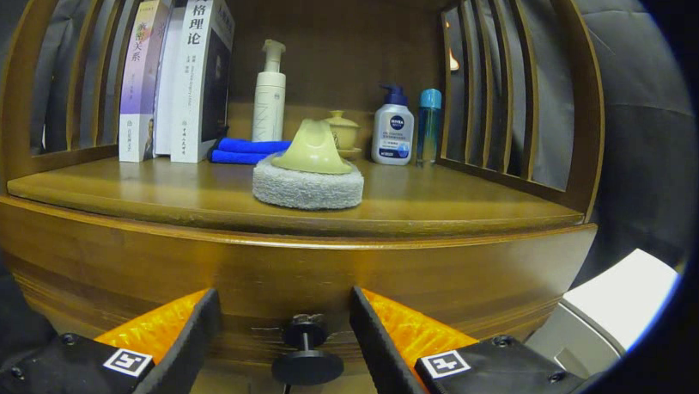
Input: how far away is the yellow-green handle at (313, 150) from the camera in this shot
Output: About 0.172 m.
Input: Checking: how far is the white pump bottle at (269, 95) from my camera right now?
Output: About 0.347 m.
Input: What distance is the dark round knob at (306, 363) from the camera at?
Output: About 0.107 m.
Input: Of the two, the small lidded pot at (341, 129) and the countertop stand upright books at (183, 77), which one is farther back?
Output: The small lidded pot.
